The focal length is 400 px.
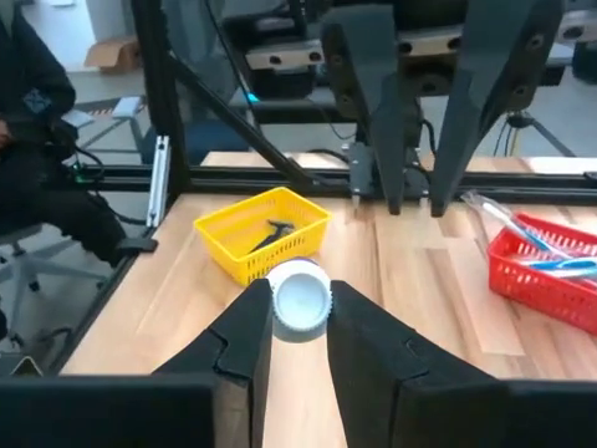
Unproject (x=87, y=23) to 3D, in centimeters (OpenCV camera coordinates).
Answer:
(-262.3, -250.3, 479.3)

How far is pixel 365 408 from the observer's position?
7.6cm

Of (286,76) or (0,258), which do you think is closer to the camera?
(286,76)

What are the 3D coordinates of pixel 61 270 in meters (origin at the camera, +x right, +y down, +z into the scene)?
(-1.010, 0.199, 1.632)

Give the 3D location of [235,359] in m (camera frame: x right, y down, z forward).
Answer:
(-0.010, 0.021, 0.063)

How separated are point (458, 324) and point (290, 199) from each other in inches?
10.58

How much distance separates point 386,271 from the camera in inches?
20.73

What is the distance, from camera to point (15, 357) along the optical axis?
13.55 inches

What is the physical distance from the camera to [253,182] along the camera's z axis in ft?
2.310

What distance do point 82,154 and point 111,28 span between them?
532.2 cm

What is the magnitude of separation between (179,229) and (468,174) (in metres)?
0.496

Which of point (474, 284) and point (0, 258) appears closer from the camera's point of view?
point (474, 284)

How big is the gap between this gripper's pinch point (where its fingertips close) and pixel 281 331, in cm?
1.7

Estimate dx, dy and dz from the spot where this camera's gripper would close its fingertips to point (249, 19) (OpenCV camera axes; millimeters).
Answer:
(-24, -111, 70)

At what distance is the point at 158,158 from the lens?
2.123 ft

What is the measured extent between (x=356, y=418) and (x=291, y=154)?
30.52 inches

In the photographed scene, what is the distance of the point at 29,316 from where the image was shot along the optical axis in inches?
59.29

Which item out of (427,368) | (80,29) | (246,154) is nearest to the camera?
(427,368)

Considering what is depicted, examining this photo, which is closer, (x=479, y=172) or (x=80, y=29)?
(x=479, y=172)

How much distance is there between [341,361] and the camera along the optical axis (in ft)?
0.294

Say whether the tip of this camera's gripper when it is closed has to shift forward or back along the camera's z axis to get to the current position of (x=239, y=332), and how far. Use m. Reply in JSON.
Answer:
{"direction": "back", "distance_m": 0.037}

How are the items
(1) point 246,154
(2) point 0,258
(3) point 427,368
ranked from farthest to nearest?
(2) point 0,258 → (1) point 246,154 → (3) point 427,368

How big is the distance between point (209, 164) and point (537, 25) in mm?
664

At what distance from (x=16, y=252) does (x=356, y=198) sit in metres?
1.627

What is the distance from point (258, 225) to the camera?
585mm

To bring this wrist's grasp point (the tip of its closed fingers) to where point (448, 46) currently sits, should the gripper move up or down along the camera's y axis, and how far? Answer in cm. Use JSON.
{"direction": "up", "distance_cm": 9.4}

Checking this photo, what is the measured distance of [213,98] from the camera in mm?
612
